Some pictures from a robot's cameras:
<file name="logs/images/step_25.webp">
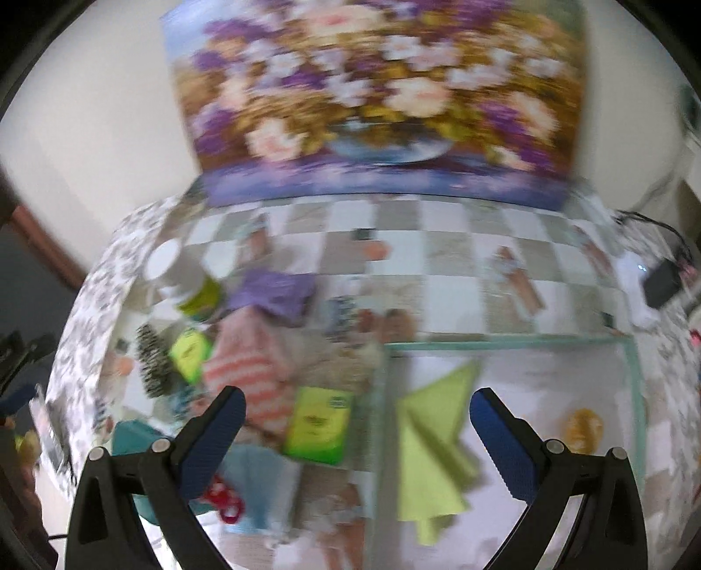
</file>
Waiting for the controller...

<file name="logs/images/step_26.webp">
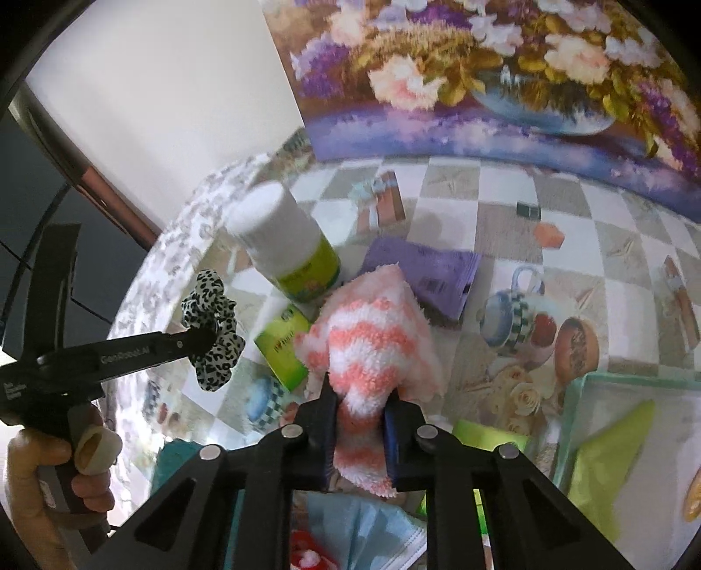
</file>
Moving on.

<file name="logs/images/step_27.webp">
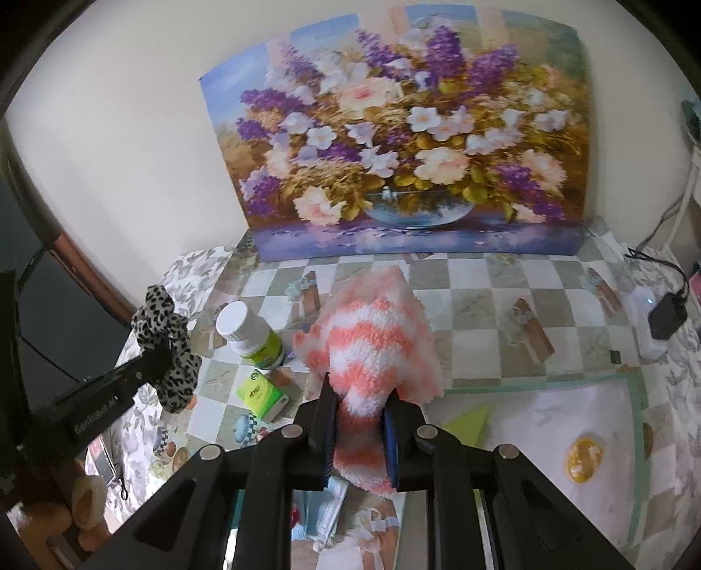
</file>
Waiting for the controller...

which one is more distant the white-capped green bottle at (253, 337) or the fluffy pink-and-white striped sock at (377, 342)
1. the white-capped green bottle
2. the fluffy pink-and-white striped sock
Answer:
1
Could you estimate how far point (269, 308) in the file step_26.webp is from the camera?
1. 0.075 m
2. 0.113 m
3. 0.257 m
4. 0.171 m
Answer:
3
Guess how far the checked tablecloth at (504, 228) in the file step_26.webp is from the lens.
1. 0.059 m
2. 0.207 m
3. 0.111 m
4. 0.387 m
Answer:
2
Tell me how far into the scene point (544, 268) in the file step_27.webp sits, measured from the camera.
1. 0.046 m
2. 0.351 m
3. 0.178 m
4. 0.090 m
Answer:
2
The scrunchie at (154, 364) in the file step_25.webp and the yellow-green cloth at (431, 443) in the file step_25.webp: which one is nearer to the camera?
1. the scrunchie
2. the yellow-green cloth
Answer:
2
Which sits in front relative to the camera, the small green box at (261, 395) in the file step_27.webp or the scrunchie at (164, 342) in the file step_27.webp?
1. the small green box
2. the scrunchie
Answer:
2
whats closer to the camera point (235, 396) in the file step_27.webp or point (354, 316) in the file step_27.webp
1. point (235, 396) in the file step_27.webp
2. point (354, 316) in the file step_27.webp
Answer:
2
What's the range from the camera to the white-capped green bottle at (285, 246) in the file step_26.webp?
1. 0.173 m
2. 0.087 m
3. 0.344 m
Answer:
1
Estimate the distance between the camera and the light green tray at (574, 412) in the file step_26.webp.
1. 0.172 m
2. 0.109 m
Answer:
2
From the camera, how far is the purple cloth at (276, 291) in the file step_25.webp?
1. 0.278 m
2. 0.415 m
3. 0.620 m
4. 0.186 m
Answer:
1
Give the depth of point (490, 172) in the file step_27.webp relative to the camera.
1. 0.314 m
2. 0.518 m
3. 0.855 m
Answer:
1
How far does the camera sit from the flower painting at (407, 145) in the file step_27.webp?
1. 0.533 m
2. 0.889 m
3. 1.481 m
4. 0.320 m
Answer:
4
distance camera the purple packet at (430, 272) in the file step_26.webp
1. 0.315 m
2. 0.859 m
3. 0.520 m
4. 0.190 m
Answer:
4
